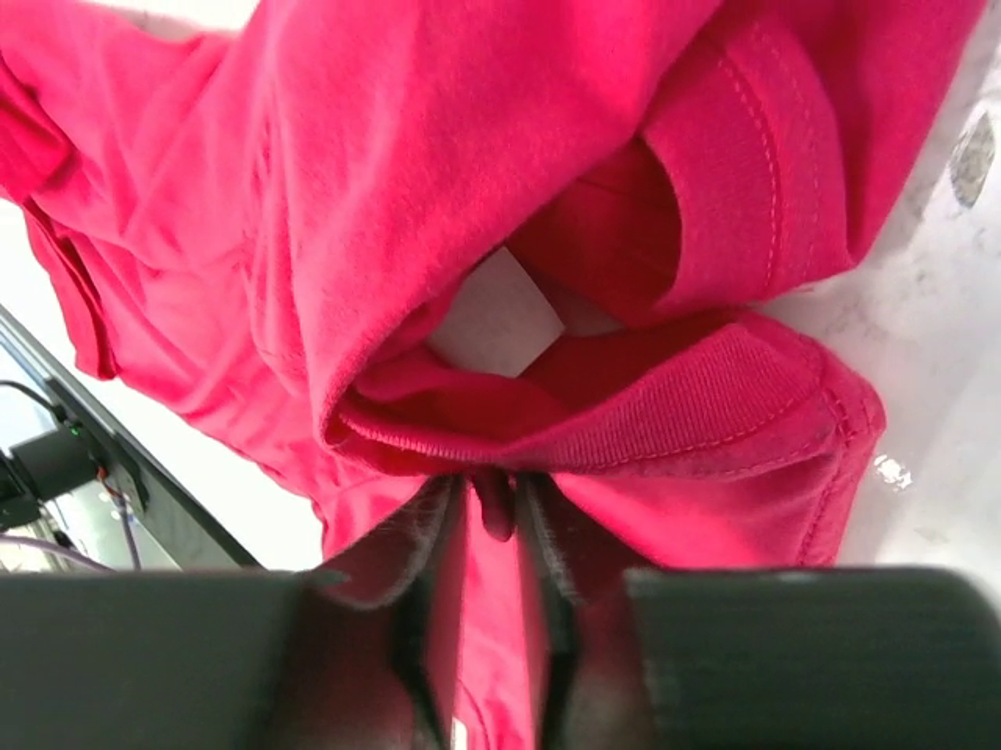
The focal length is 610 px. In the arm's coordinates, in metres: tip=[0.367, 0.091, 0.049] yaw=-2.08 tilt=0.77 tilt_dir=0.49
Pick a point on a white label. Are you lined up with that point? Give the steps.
White label: at (502, 324)
Going straight down, the gripper lands at: (572, 402)
Gap right in the picture ≈ -0.013 m
Gap up in the picture ≈ 0.026 m
Picture right, in the arm's axes = (cos(yaw), sin(yaw)) = (cos(-2.08), sin(-2.08)) = (-0.487, -0.873)
Picture up, in the arm's axes = (-sin(yaw), cos(yaw)) = (0.873, -0.487)
Move = gap right * picture right + gap up * picture up = -0.013 * (-0.487, -0.873) + 0.026 * (0.873, -0.487) = (0.029, -0.001) m
Target = tip + move = (0.367, 0.091) + (0.029, -0.001) = (0.396, 0.090) m
Length of the move = sqrt(0.029^2 + (-0.001)^2) = 0.029 m
Lined up (within 0.02 m)? 0.029 >= 0.02, so no
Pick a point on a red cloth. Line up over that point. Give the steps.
Red cloth: at (261, 300)
Going straight down, the gripper lands at: (572, 402)
Gap right in the picture ≈ -0.082 m
Gap up in the picture ≈ 0.024 m
Picture right, in the arm's axes = (cos(yaw), sin(yaw)) = (cos(-2.08), sin(-2.08)) = (-0.487, -0.873)
Picture up, in the arm's axes = (-sin(yaw), cos(yaw)) = (0.873, -0.487)
Move = gap right * picture right + gap up * picture up = -0.082 * (-0.487, -0.873) + 0.024 * (0.873, -0.487) = (0.061, 0.060) m
Target = tip + move = (0.367, 0.091) + (0.061, 0.060) = (0.428, 0.151) m
Length of the move = sqrt(0.061^2 + 0.060^2) = 0.086 m
Lined up already (within 0.02 m)? 0.086 >= 0.02, so no
